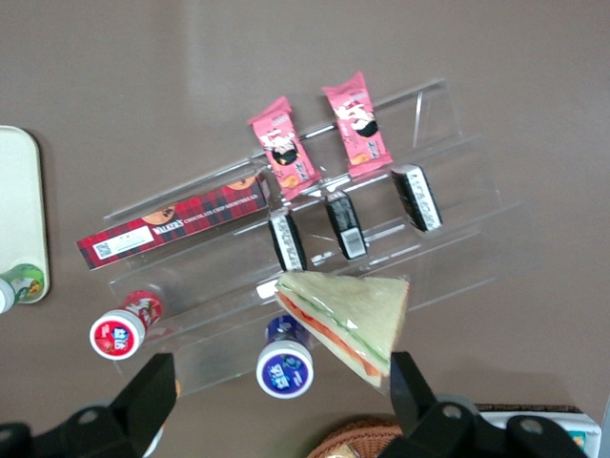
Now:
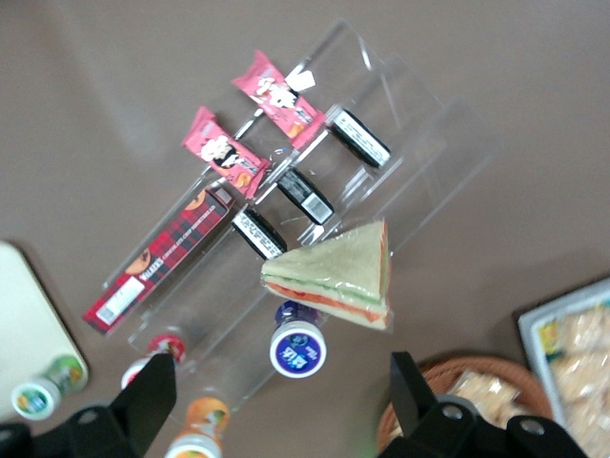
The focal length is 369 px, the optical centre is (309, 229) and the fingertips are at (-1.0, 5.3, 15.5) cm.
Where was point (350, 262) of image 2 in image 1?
[369, 309]
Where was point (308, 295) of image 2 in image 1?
[315, 321]
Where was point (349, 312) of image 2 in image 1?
[348, 355]
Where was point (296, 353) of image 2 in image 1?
[283, 373]
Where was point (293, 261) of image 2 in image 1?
[315, 285]
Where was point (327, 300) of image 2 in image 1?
[332, 334]
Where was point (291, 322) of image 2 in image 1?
[289, 340]
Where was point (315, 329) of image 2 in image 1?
[309, 357]
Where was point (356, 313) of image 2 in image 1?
[356, 360]
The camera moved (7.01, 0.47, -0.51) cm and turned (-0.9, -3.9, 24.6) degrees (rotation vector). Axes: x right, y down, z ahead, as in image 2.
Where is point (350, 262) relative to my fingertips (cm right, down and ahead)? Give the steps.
Same point in image 1: (369, 309)
Lens distortion: small
Corrected for the turn = (369, 309) rotated by (0.9, 3.9, -24.6) degrees = (421, 266)
Shift in x = 421 - 350 = 71 px
Pixels from centre = 421 - 309 = 112 px
Depth = (focal length × move right - pixels from centre × move ahead) / shift = (369 × 7.01 - 112 × (-0.51)) / 71 = (2586.69 - (-57.12)) / 71 = 2643.81 / 71 = 37.2 cm
Right of the camera = (x - centre x) × depth / focal length = (350 - 309) × 37.2 / 369 = 4.1 cm
Down from the camera = (y - centre y) × depth / focal length = (262 - 229) × 37.2 / 369 = 3.3 cm
From the fingertips = (right, down, depth) - fingertips = (4.1, 3.3, 37.2) - (-1.0, 5.3, 15.5) = (5.1, -2.0, 21.7) cm
Would closing now pinch that exact spot? no
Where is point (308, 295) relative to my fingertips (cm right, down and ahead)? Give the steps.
Same point in image 1: (315, 321)
Lens distortion: small
Corrected for the turn = (315, 321) rotated by (0.9, 3.9, -24.6) degrees = (376, 299)
Shift in x = 376 - 308 = 68 px
Pixels from centre = 376 - 309 = 67 px
Depth = (focal length × move right - pixels from centre × move ahead) / shift = (369 × 7.01 - 67 × (-0.51)) / 68 = (2586.69 - (-34.17)) / 68 = 2620.86 / 68 = 38.5 cm
Right of the camera = (x - centre x) × depth / focal length = (308 - 309) × 38.5 / 369 = -0.1 cm
Down from the camera = (y - centre y) × depth / focal length = (295 - 229) × 38.5 / 369 = 6.9 cm
From the fingertips = (right, down, depth) - fingertips = (-0.1, 6.9, 38.5) - (-1.0, 5.3, 15.5) = (0.9, 1.6, 23.0) cm
Would closing now pinch that exact spot? no
